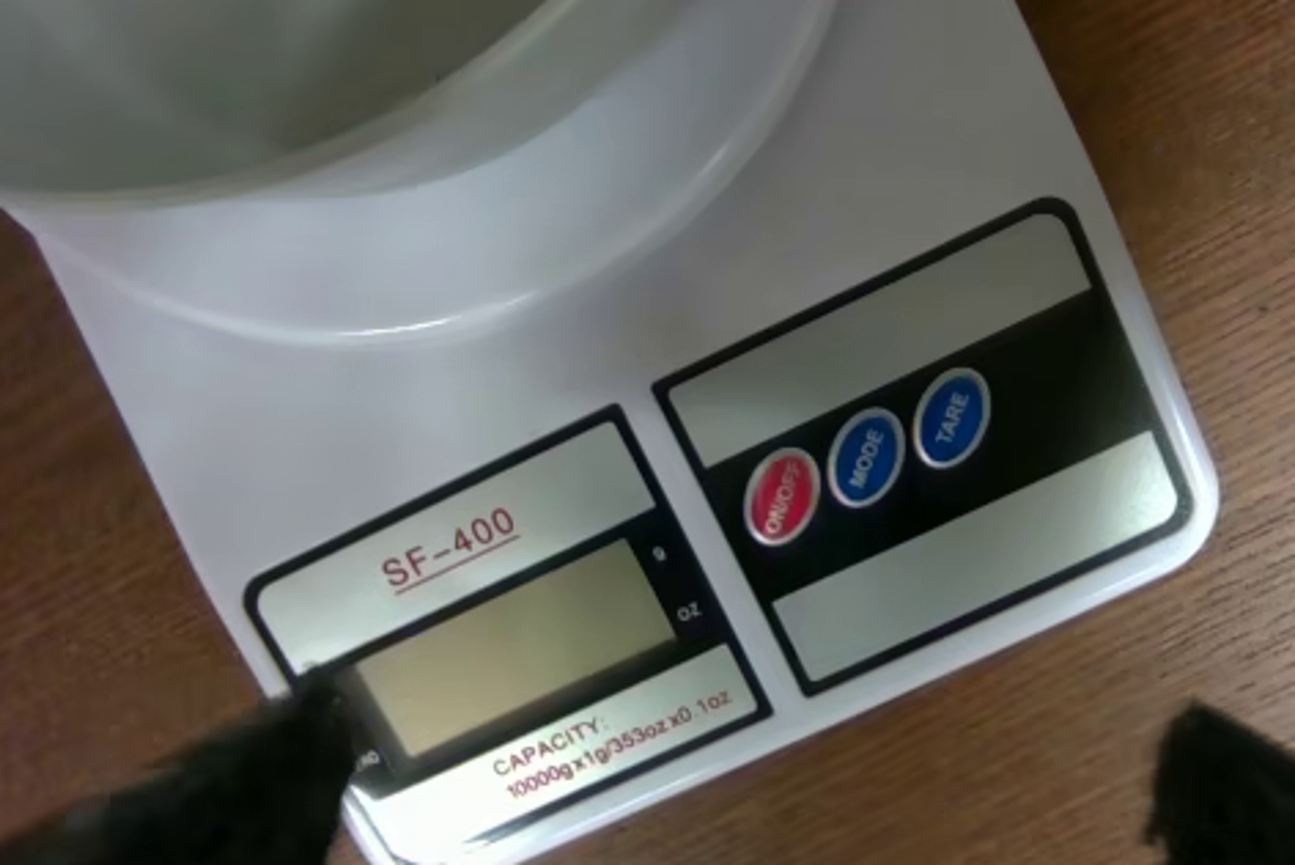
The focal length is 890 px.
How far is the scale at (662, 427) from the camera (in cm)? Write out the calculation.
True size ≈ 15.1 cm
Edges: (199, 568), (1092, 178)
Apparent size = √((1092 - 199)² + (568 - 178)²) = 974 px
Depth = focal length × true size / apparent size = 890 × 15.1 / 974 = 13.8 cm
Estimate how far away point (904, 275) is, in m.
0.134
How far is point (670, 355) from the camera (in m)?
0.135
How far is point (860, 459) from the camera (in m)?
0.137
